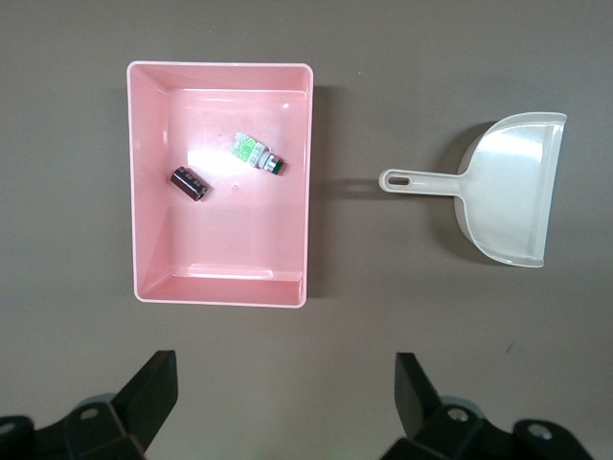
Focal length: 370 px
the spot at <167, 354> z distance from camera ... 0.146m
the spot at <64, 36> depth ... 0.562m
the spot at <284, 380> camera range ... 0.627m
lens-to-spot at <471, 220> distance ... 0.583m
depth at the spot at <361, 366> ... 0.621m
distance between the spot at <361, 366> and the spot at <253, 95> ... 0.471m
